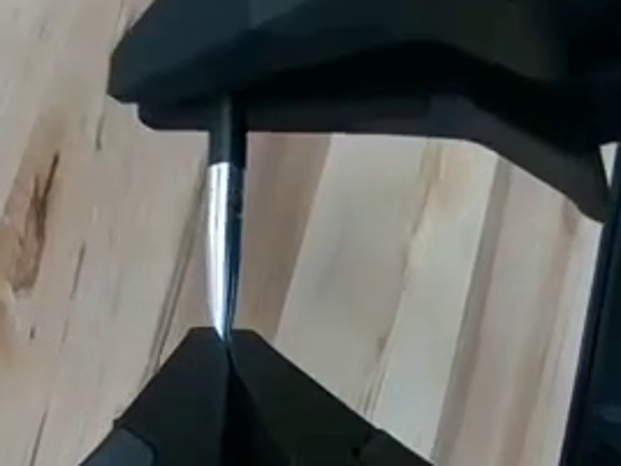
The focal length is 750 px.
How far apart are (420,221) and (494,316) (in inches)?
2.33

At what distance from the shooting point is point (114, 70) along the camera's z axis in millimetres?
125

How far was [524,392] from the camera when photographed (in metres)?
0.314

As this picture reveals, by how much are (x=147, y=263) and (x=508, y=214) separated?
0.169 m

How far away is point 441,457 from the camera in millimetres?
270

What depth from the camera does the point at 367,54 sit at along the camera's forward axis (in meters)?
0.121

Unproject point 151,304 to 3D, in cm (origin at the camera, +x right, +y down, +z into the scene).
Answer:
(-3.8, 1.7, 17.6)

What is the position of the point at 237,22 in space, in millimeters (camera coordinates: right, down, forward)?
(-11, -30, 108)

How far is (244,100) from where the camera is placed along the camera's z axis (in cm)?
12.3

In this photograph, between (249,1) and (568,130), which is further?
(568,130)

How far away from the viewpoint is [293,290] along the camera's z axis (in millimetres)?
214

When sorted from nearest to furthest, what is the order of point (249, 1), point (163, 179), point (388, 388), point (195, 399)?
point (195, 399)
point (249, 1)
point (163, 179)
point (388, 388)

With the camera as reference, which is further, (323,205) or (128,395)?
(323,205)

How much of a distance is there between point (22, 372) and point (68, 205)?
0.038 metres

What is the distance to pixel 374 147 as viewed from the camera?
241mm

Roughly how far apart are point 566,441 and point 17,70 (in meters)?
0.280

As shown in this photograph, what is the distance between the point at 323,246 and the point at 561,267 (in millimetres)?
149

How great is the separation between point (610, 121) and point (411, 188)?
12.5cm

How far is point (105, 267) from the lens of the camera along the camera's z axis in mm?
166

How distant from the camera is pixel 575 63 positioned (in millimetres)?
123

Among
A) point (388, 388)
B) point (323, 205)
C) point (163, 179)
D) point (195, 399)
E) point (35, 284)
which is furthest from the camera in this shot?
point (388, 388)

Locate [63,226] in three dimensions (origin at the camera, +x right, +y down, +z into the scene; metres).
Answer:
(-0.054, -0.002, 0.158)

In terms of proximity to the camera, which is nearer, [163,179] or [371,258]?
[163,179]
